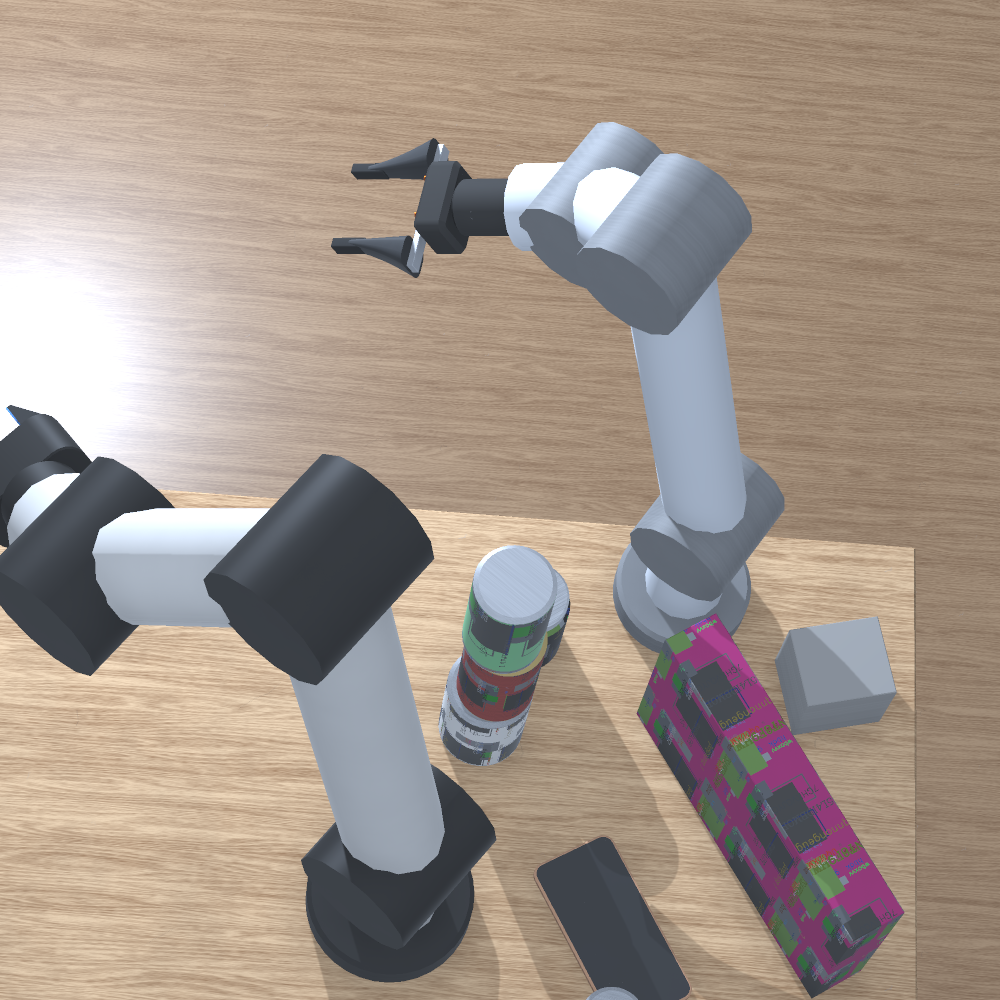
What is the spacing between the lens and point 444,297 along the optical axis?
12.180 ft

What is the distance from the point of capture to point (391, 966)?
2684 millimetres

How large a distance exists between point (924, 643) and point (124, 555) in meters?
1.537

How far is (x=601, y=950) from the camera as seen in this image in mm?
2732

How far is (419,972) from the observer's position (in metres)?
2.698

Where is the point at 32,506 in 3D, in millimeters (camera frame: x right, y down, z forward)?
(-342, 5, 2340)

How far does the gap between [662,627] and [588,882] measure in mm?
237

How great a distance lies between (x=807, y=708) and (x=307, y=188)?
123.1 centimetres

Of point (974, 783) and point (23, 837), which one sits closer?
point (23, 837)

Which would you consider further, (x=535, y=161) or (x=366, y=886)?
(x=535, y=161)

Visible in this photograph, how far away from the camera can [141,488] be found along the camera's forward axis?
2296mm

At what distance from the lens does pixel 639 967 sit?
272.9 cm

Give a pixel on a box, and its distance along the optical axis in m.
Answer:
(766, 807), 2.611 m

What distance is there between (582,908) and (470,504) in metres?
0.941

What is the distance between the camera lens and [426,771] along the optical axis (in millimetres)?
2457

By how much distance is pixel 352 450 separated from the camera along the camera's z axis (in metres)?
3.628

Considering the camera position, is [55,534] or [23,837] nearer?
[55,534]

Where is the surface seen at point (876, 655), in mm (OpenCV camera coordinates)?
(327, 135, 2782)
